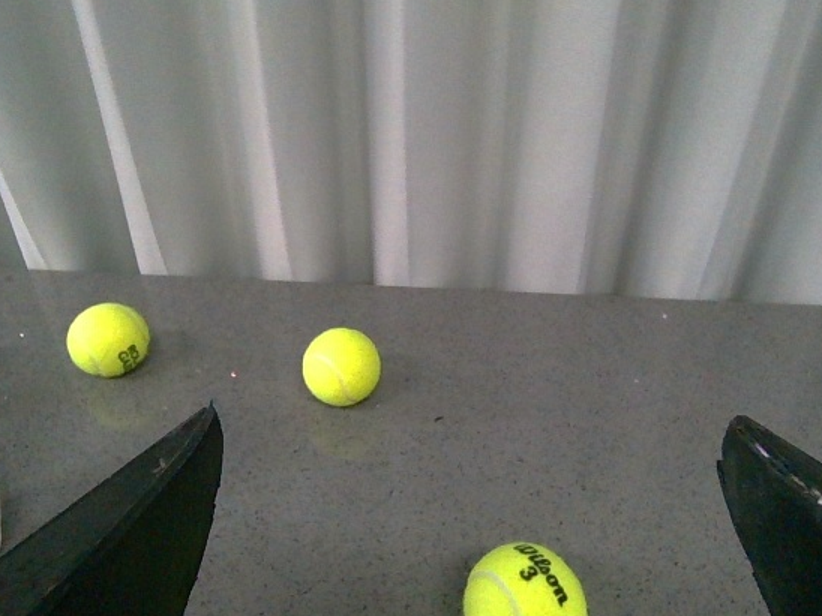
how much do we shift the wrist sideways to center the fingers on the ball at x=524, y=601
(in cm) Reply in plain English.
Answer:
The arm's lateral step to align the jaws with the ball at x=524, y=601 is 4.8 centimetres right.
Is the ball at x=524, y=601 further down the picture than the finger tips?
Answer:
Yes.
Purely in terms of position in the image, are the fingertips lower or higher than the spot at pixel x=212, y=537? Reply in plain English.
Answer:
In the image, the fingertips appear higher than the spot at pixel x=212, y=537.
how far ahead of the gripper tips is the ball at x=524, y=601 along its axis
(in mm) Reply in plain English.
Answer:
The approach-axis offset between the TCP and the ball at x=524, y=601 is 107 millimetres.
